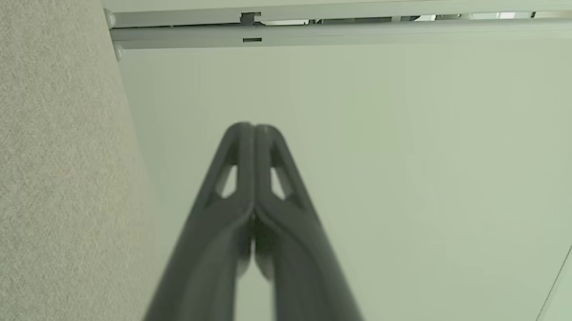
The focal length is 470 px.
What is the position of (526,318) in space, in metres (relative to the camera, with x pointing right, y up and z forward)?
(0.622, -0.409, 1.316)

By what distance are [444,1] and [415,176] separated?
390 millimetres

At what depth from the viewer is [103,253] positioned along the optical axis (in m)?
0.387

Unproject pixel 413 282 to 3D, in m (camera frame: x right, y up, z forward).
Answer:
(0.319, -0.305, 1.251)

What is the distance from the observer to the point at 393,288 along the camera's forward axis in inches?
49.93

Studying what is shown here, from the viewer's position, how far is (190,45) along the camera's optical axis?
0.835 metres

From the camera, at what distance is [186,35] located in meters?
0.823

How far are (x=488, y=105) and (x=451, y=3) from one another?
0.236 meters

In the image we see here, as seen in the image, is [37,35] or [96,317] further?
[96,317]

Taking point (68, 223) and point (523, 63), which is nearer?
point (68, 223)

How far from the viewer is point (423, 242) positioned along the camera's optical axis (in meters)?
1.161

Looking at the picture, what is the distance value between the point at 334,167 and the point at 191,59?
1.264 feet

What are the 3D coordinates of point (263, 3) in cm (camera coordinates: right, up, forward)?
(-3.8, 27.4, 79.0)

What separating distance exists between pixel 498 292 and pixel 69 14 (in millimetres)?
1248

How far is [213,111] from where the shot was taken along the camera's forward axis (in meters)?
0.931

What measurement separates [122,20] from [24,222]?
62.6 centimetres

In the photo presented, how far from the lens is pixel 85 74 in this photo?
34.0 cm

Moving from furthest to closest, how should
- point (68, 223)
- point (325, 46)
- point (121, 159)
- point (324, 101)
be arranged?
point (324, 101)
point (325, 46)
point (121, 159)
point (68, 223)

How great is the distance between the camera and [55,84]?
293 mm

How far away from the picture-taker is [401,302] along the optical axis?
51.10 inches

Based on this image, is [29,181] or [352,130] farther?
[352,130]

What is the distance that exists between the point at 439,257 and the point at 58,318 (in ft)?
3.386

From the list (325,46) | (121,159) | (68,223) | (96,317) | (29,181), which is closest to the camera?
(29,181)
